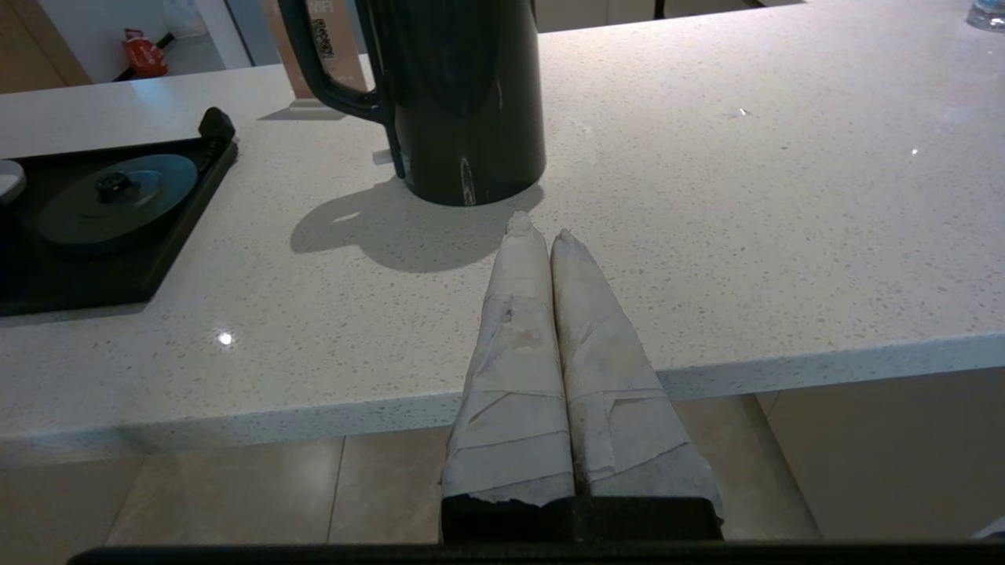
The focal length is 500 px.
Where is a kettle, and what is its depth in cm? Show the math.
Position in the image: (463, 94)
Opposite edges: (323, 103), (542, 103)
Apparent size = 542 - 323 = 219 px
Actual size ≈ 18.0 cm
Distance = focal length · actual size / apparent size = 500 · 18.0 / 219 = 41.1 cm
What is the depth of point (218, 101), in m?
0.65
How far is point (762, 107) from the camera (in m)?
0.52
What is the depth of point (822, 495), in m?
0.97
